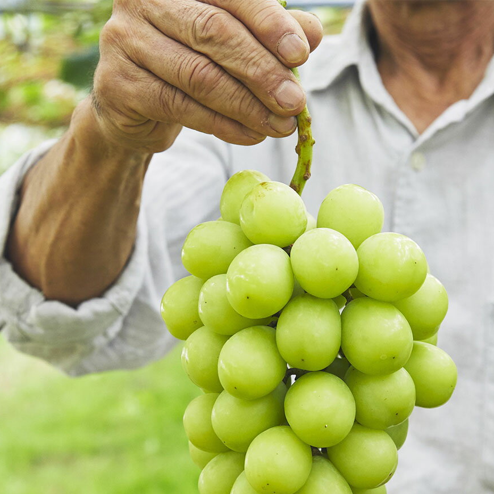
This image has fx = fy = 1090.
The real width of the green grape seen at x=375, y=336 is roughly 3 cm.
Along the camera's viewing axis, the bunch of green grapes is 45 cm out.
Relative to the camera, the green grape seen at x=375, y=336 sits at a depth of 45 cm.
